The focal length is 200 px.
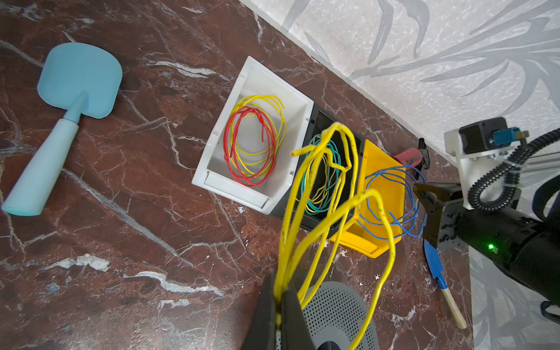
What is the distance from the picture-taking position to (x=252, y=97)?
274 mm

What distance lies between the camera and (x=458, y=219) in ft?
0.790

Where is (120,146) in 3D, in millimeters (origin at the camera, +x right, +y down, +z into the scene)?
(-210, -34, 260)

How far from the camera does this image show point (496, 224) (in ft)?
0.683

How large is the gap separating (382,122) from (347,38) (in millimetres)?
217

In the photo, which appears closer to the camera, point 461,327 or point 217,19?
point 217,19

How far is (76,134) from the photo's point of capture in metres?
0.242

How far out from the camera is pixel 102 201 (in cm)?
24.2

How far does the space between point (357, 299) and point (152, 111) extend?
0.408m

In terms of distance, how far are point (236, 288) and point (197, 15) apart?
1.413ft

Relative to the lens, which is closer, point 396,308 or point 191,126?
point 191,126

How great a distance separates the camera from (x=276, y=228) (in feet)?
1.110

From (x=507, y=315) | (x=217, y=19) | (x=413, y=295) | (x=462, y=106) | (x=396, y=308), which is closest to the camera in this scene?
(x=217, y=19)

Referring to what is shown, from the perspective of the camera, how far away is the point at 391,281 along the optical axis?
44.0 centimetres

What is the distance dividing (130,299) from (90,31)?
1.101ft

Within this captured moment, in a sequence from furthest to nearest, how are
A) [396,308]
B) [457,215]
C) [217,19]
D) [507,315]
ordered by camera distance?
1. [507,315]
2. [396,308]
3. [217,19]
4. [457,215]

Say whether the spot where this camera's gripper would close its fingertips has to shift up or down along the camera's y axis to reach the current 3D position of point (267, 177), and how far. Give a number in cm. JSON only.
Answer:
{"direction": "up", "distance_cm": 4.6}

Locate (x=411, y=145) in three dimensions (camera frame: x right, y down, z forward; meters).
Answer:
(0.387, -0.077, 0.571)

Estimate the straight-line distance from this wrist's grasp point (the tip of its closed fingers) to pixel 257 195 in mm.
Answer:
195

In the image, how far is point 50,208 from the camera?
0.221 m

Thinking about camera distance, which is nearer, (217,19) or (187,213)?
(187,213)

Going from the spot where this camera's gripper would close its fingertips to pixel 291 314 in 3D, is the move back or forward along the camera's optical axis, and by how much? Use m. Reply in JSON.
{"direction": "back", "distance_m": 0.026}

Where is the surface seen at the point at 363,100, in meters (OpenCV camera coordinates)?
(0.220, -0.178, 0.509)

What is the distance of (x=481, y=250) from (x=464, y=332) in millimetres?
523

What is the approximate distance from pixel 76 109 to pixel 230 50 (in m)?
0.243

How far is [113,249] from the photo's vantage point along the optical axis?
23.9 cm

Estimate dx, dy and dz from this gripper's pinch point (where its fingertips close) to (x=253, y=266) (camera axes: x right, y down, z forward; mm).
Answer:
(-40, 85, 215)
